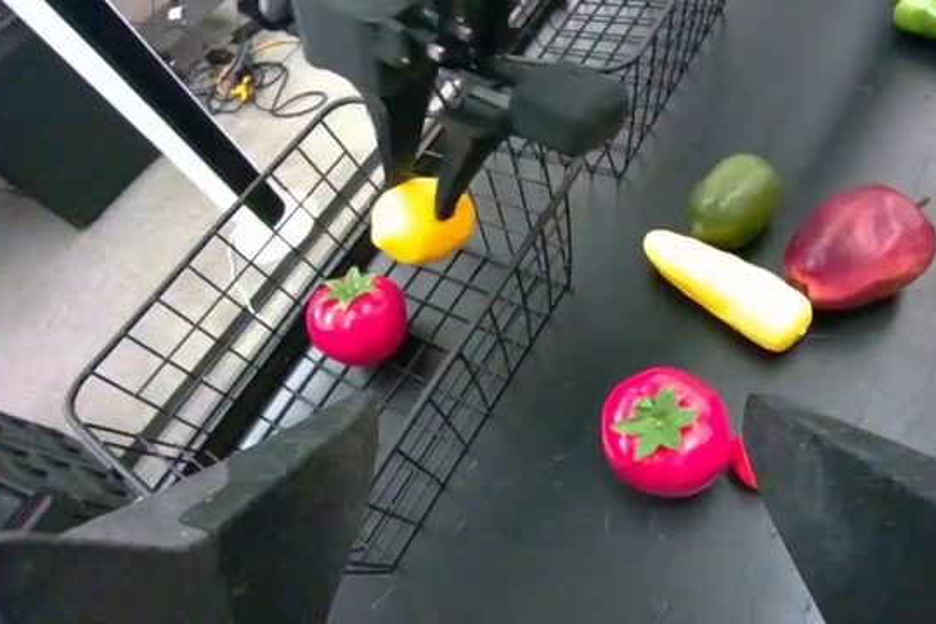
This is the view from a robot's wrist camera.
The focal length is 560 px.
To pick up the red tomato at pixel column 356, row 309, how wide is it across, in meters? 0.068 meters
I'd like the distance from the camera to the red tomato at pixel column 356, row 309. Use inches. 15.3 inches
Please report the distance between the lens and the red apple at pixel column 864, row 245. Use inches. 12.4 inches
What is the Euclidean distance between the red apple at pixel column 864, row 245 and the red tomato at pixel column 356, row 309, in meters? 0.317 meters
